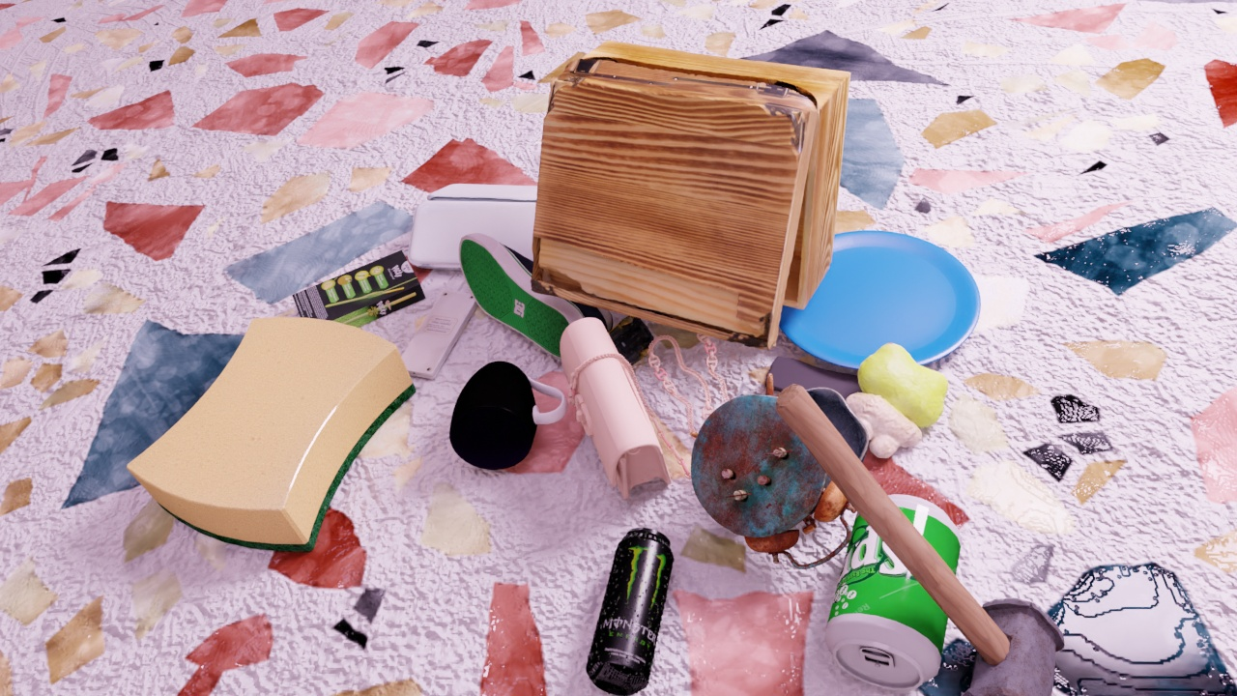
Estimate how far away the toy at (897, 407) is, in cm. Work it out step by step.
Opposite edges: (937, 371), (870, 452)
Real size ≈ 10.3 cm
Apparent size = √((937 − 870)² + (452 − 371)²) = 105 px
Focal length ≈ 890 px
Depth = focal length × real size ÷ apparent size = 890 × 10.3 ÷ 105 = 87.3 cm
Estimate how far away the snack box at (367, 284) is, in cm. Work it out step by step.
Opposite edges: (300, 316), (413, 271)
Real size ≈ 15.4 cm
Apparent size = √((413 − 300)² + (316 − 271)²) = 122 px
Depth = focal length × real size ÷ apparent size = 890 × 15.4 ÷ 122 = 112.3 cm
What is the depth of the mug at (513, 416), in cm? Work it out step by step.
Opposite edges: (519, 367), (467, 462)
Real size ≈ 11.2 cm
Apparent size = √((519 − 467)² + (462 − 367)²) = 108 px
Depth = focal length × real size ÷ apparent size = 890 × 11.2 ÷ 108 = 92.3 cm
